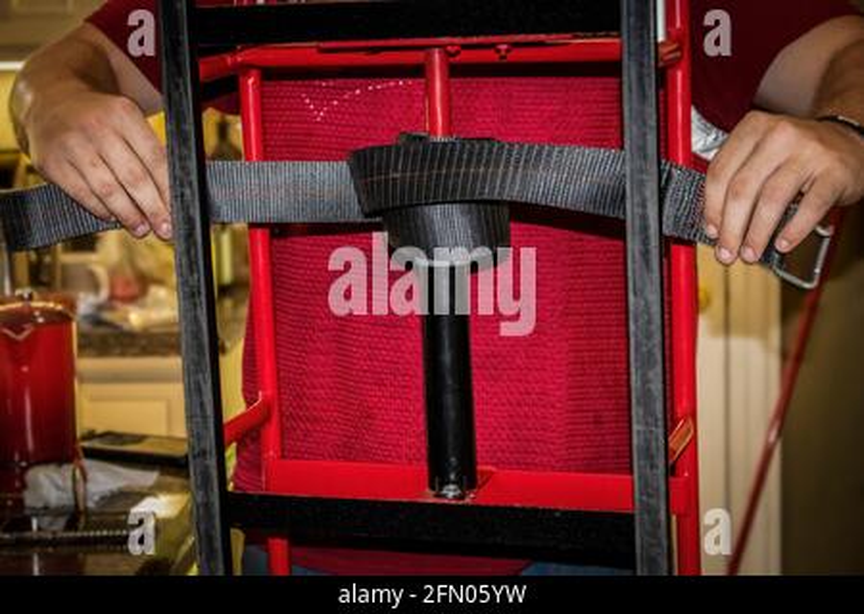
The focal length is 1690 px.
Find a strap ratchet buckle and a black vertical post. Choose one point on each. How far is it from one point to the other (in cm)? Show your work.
Strap ratchet buckle: pixel (816, 263), depth ≈ 156.0 cm
Black vertical post: pixel (446, 336), depth ≈ 128.7 cm
Offset across the image ≈ 34.9 cm
Depth offset = 156.0 - 128.7 = 27.3 cm
Straight-line distance = √(offset across the image² + depth offset²) = √(34.9² + 27.3²) = 44.3 cm
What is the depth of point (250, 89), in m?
1.533
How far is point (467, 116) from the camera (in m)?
1.603
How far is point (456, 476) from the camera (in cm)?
130.6
